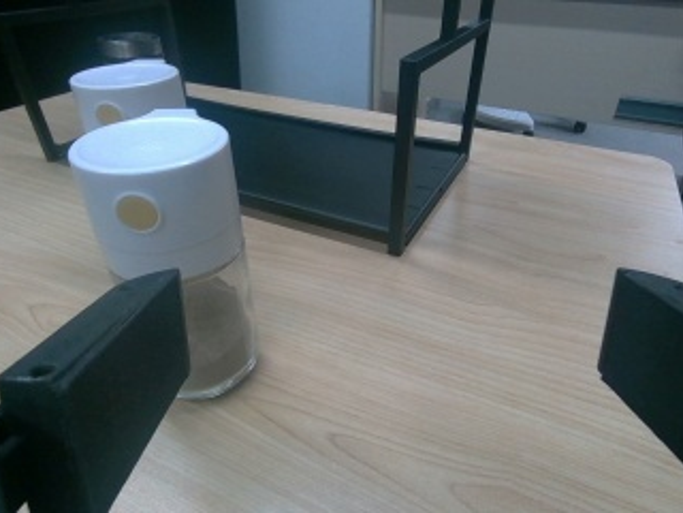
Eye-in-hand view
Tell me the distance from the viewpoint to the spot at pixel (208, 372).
It's roughly 25.6 centimeters from the lens.
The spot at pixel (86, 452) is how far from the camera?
6.2 centimeters or so.
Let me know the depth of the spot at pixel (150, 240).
Depth: 20.4 centimeters.
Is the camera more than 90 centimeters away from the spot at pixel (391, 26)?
Yes
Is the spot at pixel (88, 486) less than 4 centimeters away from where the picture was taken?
No
